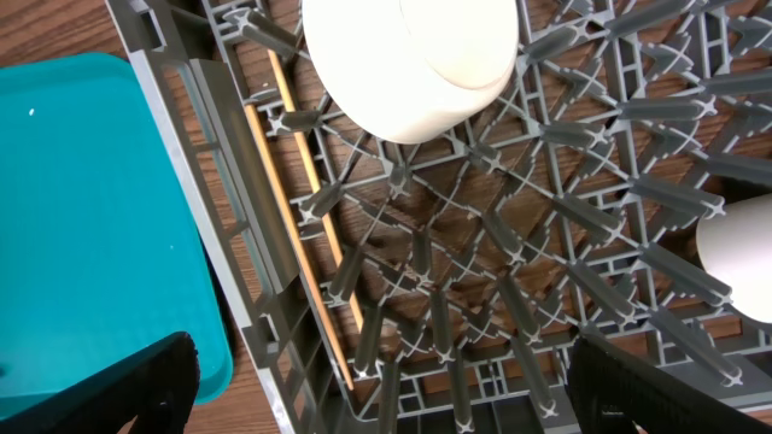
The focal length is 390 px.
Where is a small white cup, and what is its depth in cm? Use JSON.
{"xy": [414, 56], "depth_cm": 17.2}
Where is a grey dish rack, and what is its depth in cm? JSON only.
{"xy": [175, 34], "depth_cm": 22.6}
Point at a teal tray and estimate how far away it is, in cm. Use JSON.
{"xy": [105, 279], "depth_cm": 34.7}
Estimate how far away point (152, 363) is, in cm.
7.8
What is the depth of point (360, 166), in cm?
29.6
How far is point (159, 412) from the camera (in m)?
0.082
